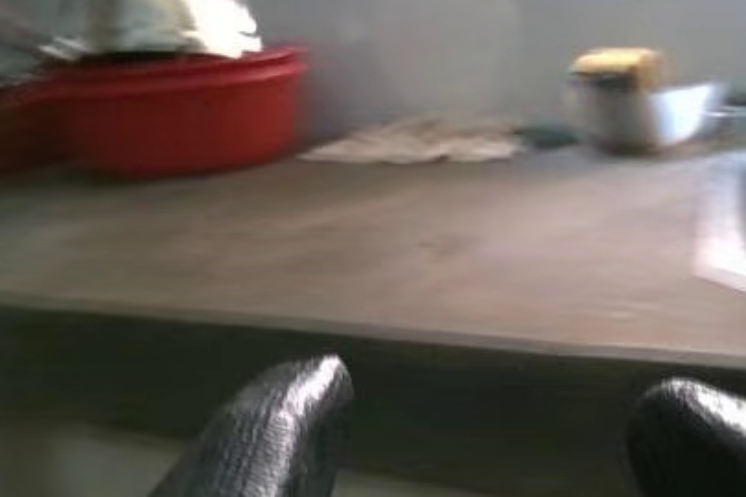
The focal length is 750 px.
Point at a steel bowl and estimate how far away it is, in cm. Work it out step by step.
Position in the image: (142, 15)
Endpoints: (61, 15), (253, 18)
Size in pixels = √((253 − 61)² + (18 − 15)²) = 192 px
Physical size ≈ 18.4 cm
Depth = focal length × physical size ÷ size in pixels = 750 × 18.4 ÷ 192 = 71.9 cm
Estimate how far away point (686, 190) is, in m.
0.555
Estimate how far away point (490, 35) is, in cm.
84.9
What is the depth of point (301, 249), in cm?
47.0
